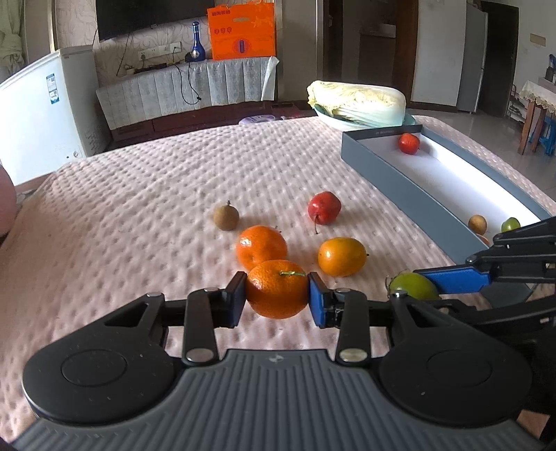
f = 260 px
Depth to the spot at x=472, y=64, please. Give it in cm.
204.0

Compute the depth of the red fruit at pixel x=324, y=207 in camera coordinates. Give it in cm.
24.2

distance from the orange tangerine at pixel x=277, y=288 to the yellow-orange fruit at pixel x=341, y=256? Give it in cm.
7.4

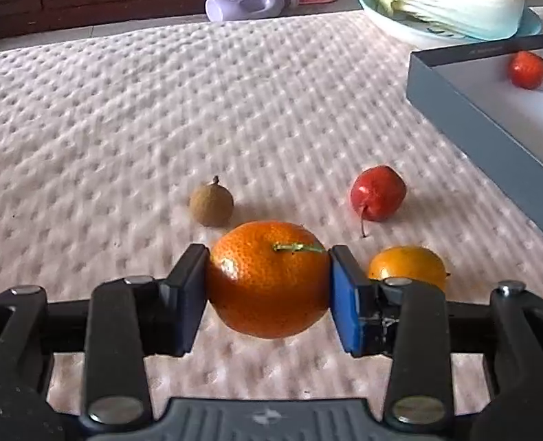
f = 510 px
Depth to the brown longan at pixel x=210, y=203, please. Give it in cm.
28.9

Compute the depth of the large orange mandarin at pixel x=269, y=279 in camera coordinates. Give it in cm.
14.2

distance from the brown longan at pixel x=210, y=203 to the large orange mandarin at pixel x=269, y=279? Give it in cm.
15.4

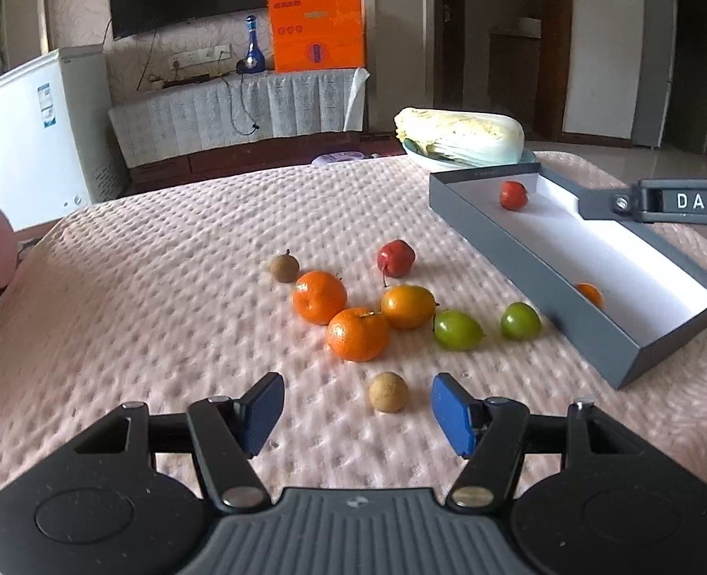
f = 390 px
Depth to the brown fruit at pixel x=387, y=391, please. Give it in cm.
21.9

Compute the depth of the desk at pixel x=152, y=302 in camera coordinates. Give it in cm.
32.3

distance from the tray at pixel x=531, y=260 to the brown fruit at pixel x=387, y=391? Give it in cm.
16.2

